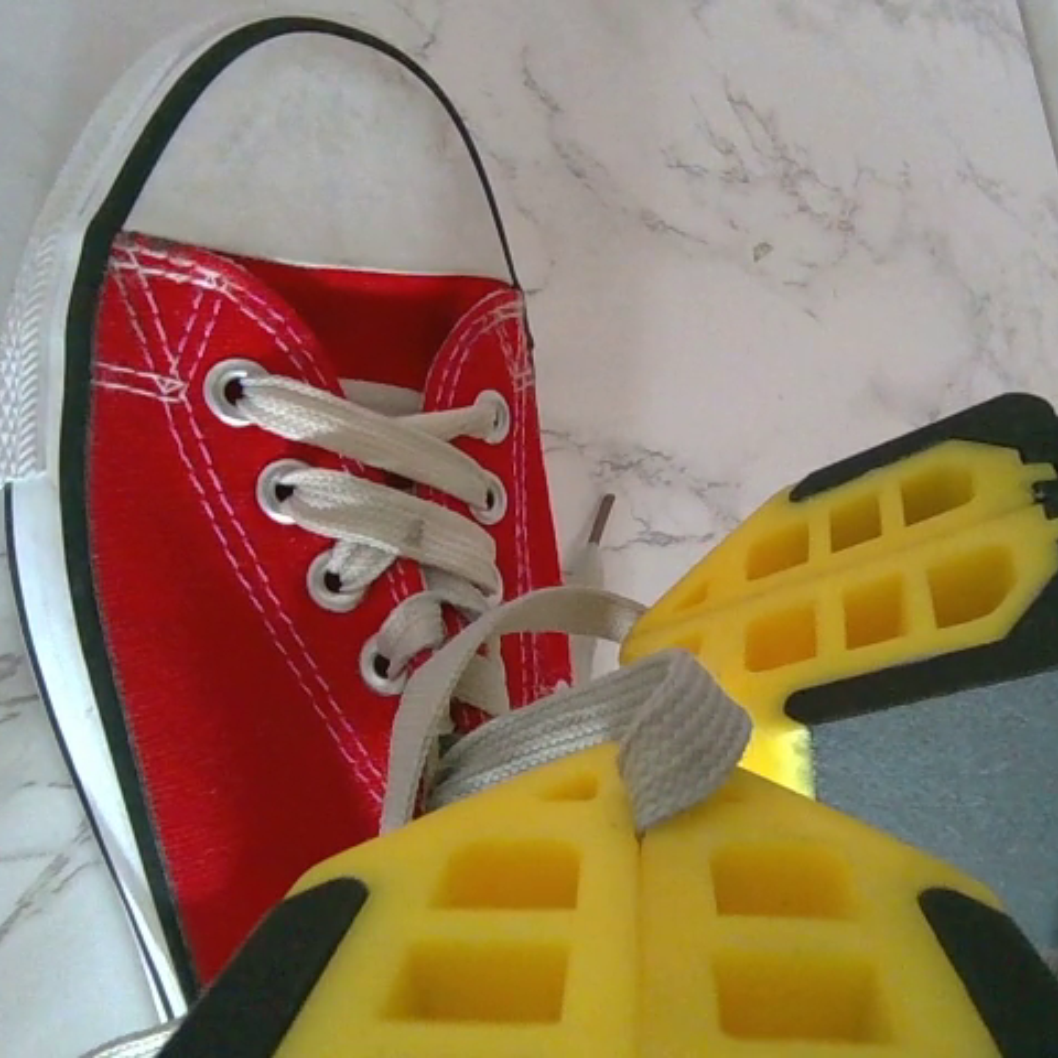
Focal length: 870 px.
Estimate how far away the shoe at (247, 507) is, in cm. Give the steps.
Physical span ≈ 8.7 cm
Opposite edges: (11, 554), (541, 450)
Span in pixels = √((541 − 11)² + (554 − 450)²) = 540 px
Distance = focal length × physical span / span in pixels = 870 × 8.7 / 540 = 14.0 cm
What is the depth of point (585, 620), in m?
0.144
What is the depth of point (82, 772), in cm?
12.6
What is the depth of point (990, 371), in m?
0.451
